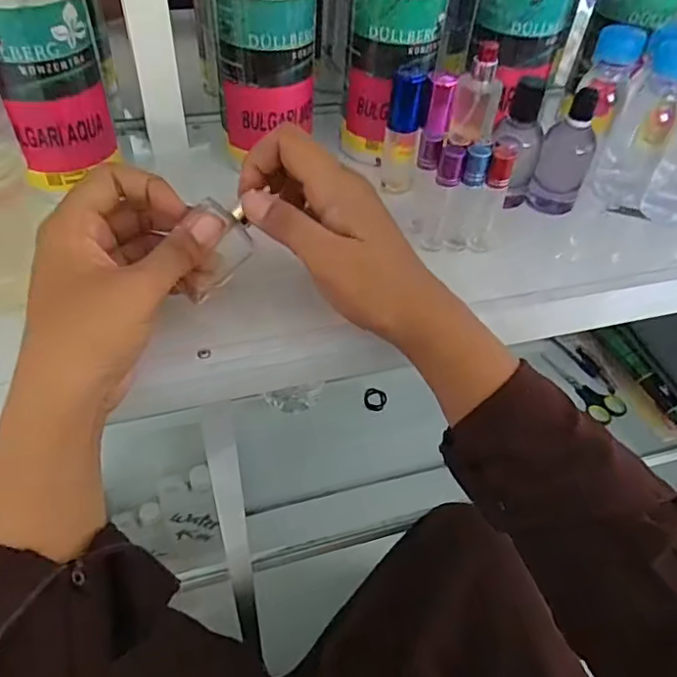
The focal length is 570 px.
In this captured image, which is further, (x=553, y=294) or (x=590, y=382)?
(x=590, y=382)

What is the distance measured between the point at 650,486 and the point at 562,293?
10.57 inches

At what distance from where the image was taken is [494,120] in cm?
43.1

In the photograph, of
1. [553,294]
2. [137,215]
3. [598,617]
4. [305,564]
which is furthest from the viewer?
[305,564]

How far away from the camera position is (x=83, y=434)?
26.9cm

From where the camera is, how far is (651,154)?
439 millimetres

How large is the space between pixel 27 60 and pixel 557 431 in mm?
377

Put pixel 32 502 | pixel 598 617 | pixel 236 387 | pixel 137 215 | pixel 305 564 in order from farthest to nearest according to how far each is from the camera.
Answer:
1. pixel 305 564
2. pixel 236 387
3. pixel 137 215
4. pixel 598 617
5. pixel 32 502

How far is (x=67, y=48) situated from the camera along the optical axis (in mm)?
351

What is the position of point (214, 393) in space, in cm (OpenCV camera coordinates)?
(-16.2, 7.3, 75.0)

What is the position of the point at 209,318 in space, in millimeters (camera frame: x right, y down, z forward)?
(-164, -26, 729)

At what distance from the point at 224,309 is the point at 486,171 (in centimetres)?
44.6

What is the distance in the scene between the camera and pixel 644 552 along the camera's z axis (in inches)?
11.11

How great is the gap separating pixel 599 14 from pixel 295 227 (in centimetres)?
37.3

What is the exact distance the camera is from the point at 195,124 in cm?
50.9

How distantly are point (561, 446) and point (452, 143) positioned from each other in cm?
20.3

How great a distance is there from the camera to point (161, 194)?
30.6cm

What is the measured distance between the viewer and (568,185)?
0.445m

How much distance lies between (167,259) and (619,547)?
0.267m

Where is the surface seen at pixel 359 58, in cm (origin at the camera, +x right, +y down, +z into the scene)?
(1.6, -21.4, 43.7)

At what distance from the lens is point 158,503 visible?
900mm

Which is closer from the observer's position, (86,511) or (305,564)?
(86,511)

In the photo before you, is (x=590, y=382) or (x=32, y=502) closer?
(x=32, y=502)
